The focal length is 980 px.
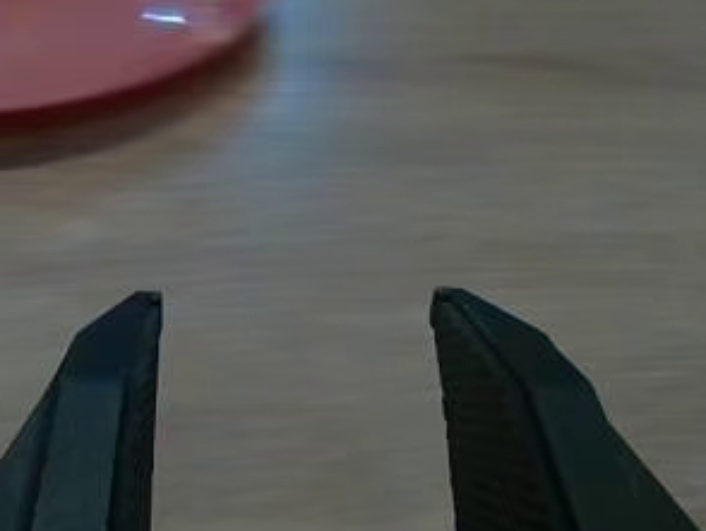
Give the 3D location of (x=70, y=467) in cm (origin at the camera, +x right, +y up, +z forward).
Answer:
(-2.2, -1.6, 7.5)

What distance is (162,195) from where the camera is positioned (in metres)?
0.30

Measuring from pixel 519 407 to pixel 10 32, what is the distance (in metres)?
0.33

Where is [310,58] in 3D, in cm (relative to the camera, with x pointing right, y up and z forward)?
(-1.6, 7.8, 36.5)

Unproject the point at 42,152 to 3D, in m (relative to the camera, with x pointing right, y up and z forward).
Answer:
(-0.103, 0.037, 0.312)

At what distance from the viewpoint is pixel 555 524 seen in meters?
0.08

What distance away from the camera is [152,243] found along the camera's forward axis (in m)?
0.28

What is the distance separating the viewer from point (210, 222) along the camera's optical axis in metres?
0.29

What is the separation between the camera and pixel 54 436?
0.08m

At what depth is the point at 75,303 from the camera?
10.15 inches

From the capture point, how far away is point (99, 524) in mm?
71

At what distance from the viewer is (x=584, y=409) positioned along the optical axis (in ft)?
0.28

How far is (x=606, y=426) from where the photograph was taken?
0.09 meters
